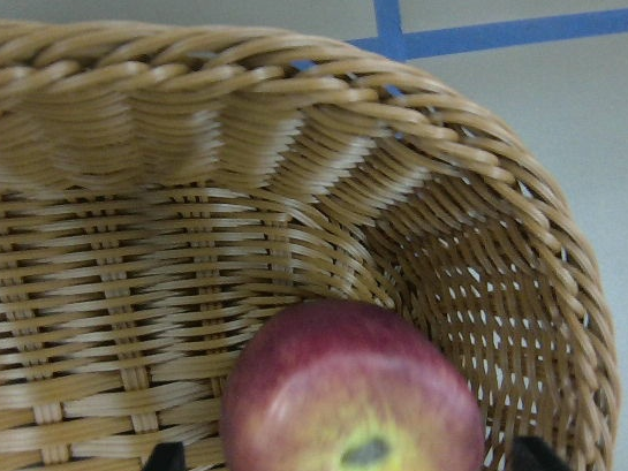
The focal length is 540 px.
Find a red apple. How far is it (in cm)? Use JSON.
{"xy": [353, 430], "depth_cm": 15.8}
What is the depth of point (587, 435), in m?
0.180
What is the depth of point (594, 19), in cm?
23.6
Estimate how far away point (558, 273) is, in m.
0.165
